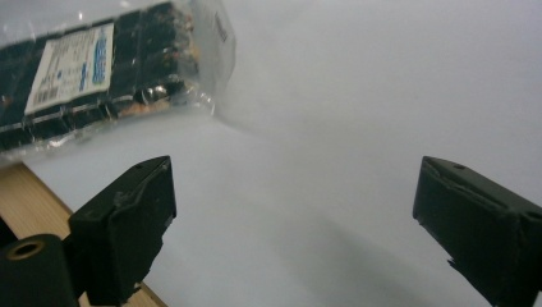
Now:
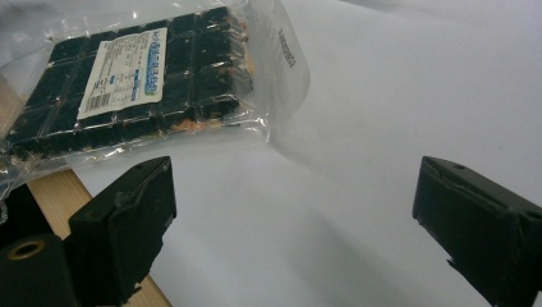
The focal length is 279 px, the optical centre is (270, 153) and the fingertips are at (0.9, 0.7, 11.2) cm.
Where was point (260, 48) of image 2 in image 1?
[203, 34]
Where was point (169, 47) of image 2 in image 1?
[116, 41]
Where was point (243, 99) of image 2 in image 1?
[187, 78]
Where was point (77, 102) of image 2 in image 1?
[24, 98]
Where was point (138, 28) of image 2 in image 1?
[85, 27]
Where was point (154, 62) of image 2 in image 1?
[101, 55]
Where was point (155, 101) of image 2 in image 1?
[103, 89]
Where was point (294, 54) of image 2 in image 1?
[226, 29]
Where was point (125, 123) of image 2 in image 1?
[75, 113]
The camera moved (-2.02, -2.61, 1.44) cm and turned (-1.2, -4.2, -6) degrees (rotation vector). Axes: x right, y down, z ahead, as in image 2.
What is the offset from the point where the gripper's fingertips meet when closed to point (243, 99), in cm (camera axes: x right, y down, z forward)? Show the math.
Match in image 1: (187, 78)
Lens distortion: small
With the camera's turn undone = (187, 78) rotated by (1.2, 4.2, 6) degrees = (217, 66)
Parallax in y = 66 - 99 = -33 px
Pixels from centre = 66 - 153 = -87 px
Depth = (focal length × move down - pixels from centre × move ahead) / parallax = (279 × (-2.61) - (-87) × 1.44) / (-33) = (-728.19 - (-125.28)) / (-33) = -602.91 / (-33) = 18.3 cm
Right of the camera = (x - centre x) × depth / focal length = (243 - 270) × 18.3 / 279 = -1.8 cm
Down from the camera = (y - centre y) × depth / focal length = (99 - 153) × 18.3 / 279 = -3.5 cm
From the fingertips = (right, down, depth) - fingertips = (-1.8, -3.5, 18.3) - (0.9, 0.7, 11.2) = (-2.7, -4.2, 7.1) cm
Would the fingertips close on that exact spot? no
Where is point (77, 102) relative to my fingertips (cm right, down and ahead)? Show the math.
Match in image 1: (24, 98)
Lens distortion: small
With the camera's turn undone = (24, 98) rotated by (1.2, 4.2, 6) degrees = (64, 72)
Parallax in y = 72 - 102 = -30 px
Pixels from centre = 72 - 153 = -81 px
Depth = (focal length × move down - pixels from centre × move ahead) / parallax = (279 × (-2.61) - (-81) × 1.44) / (-30) = (-728.19 - (-116.64)) / (-30) = -611.55 / (-30) = 20.4 cm
Right of the camera ≈ -14.3 cm
Down from the camera ≈ -3.7 cm
From the fingertips = (right, down, depth) - fingertips = (-14.3, -3.7, 20.4) - (0.9, 0.7, 11.2) = (-15.2, -4.4, 9.2) cm
Would the fingertips close on that exact spot? no
